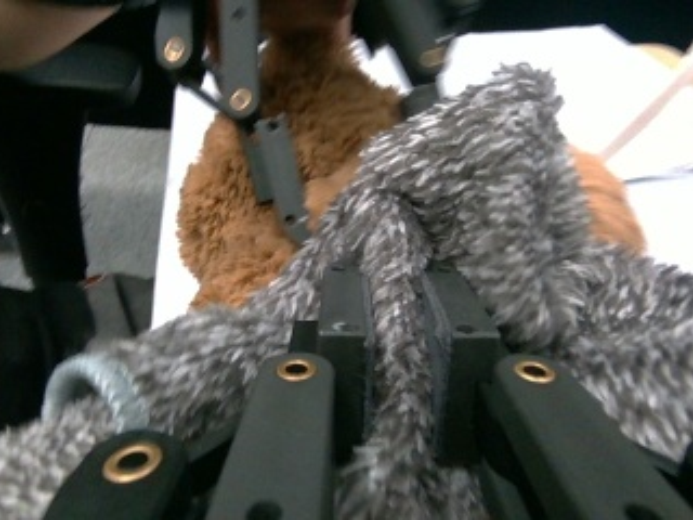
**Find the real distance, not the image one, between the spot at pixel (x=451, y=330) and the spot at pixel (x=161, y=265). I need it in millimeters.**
About 247 millimeters.

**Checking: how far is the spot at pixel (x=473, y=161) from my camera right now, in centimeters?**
About 9.1 centimeters.

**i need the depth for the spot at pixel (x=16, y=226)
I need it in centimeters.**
About 46.3 centimeters.

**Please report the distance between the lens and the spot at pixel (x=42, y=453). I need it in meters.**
About 0.065 meters.

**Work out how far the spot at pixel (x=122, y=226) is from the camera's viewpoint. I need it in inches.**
About 50.2 inches.

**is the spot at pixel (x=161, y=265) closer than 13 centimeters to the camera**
No.

